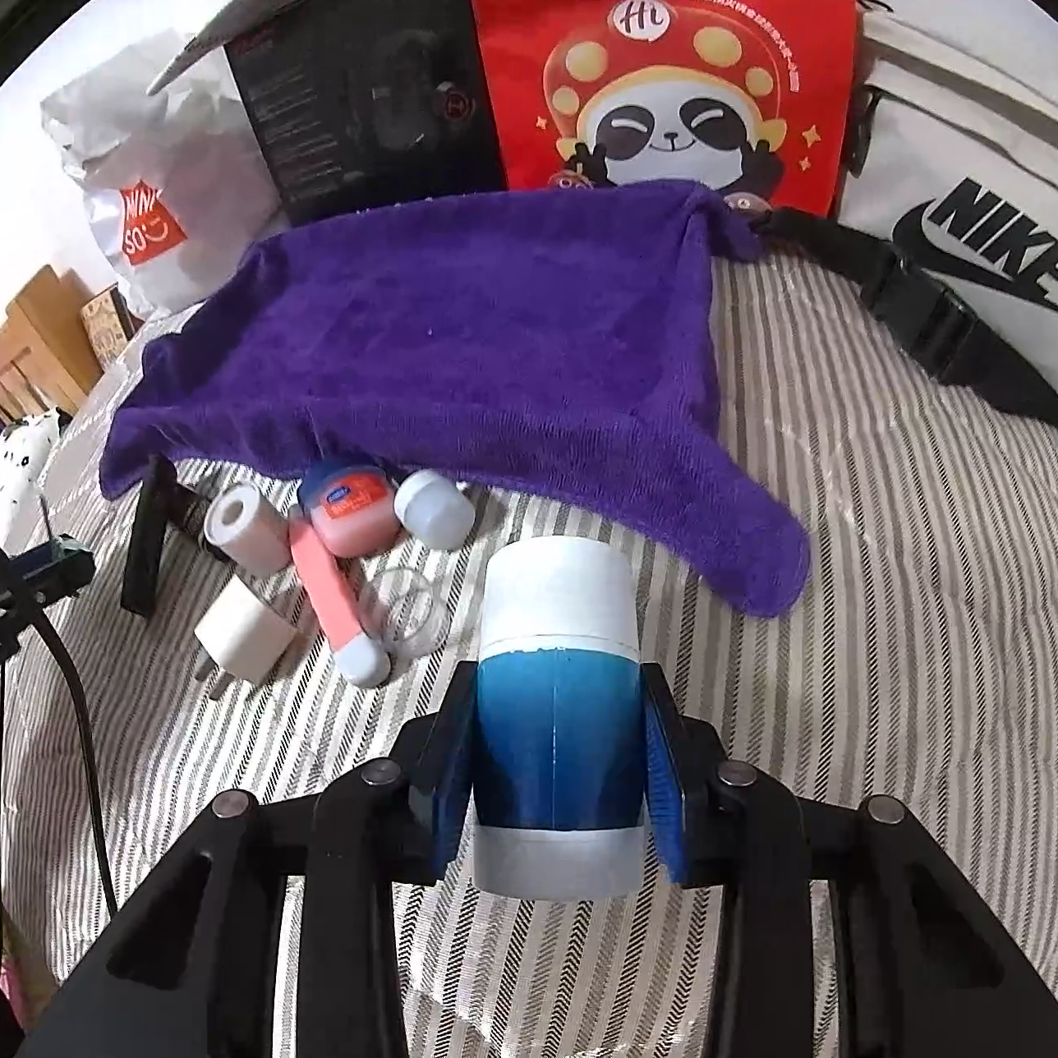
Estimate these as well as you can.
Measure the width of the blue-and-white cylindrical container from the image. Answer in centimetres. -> The true width of the blue-and-white cylindrical container is 3.4cm.
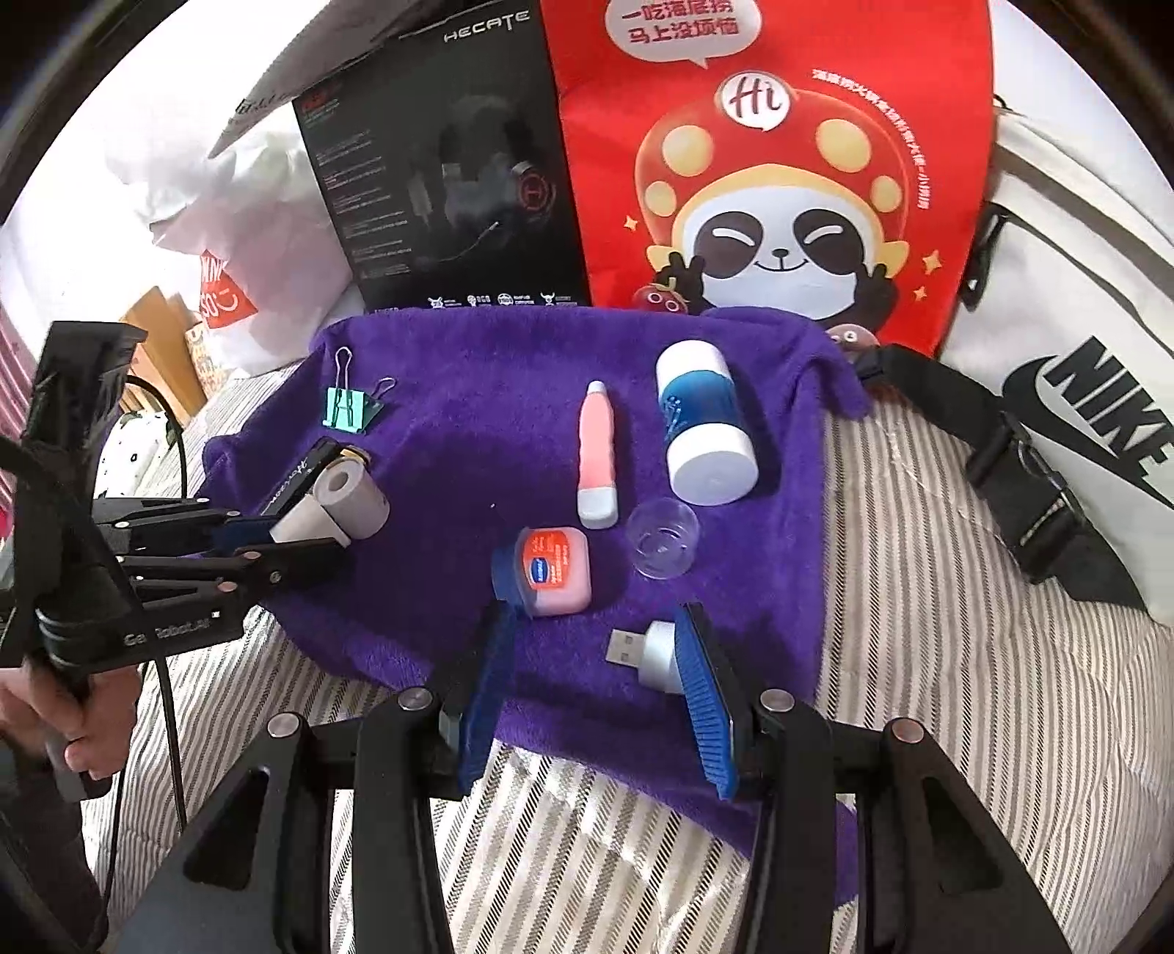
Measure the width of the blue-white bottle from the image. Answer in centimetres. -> The true width of the blue-white bottle is 3.3cm.
